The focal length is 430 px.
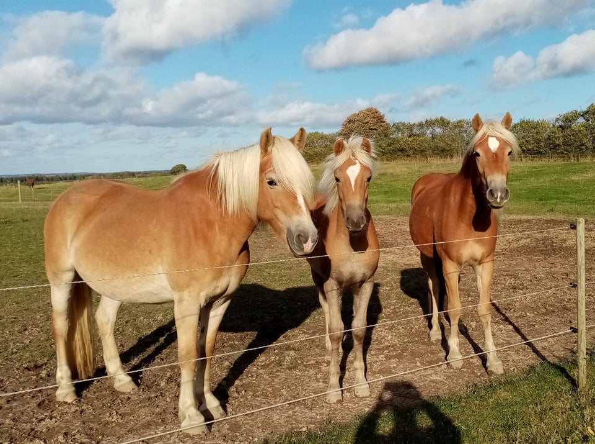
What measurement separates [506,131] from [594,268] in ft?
17.5

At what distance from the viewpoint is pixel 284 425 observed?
3.51m

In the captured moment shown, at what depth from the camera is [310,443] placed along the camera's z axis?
313 centimetres

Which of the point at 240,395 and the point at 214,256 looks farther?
the point at 240,395

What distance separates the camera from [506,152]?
4129mm

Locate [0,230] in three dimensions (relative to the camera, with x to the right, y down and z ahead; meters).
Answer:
(-10.81, 0.29, 15.66)

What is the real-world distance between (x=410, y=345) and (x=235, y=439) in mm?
2631

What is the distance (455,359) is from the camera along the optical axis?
451 centimetres

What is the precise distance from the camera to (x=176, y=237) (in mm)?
3400

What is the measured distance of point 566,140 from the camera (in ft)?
101

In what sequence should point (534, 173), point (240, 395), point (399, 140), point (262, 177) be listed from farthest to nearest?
point (399, 140) → point (534, 173) → point (240, 395) → point (262, 177)

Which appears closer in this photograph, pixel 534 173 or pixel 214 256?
pixel 214 256

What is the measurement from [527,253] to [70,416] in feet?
30.1

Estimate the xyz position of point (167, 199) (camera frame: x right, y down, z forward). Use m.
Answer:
(-1.11, -0.19, 3.64)

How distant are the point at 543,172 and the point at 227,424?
26270 millimetres

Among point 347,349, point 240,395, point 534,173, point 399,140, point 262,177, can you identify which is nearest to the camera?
point 262,177

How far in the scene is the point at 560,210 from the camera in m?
14.7

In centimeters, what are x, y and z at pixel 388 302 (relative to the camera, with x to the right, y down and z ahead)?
(148, 130, 694)

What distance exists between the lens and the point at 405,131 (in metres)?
47.2

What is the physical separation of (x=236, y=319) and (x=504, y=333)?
3639 mm

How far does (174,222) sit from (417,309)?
440cm

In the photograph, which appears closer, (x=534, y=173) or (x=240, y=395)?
(x=240, y=395)

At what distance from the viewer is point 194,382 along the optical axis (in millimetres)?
3850
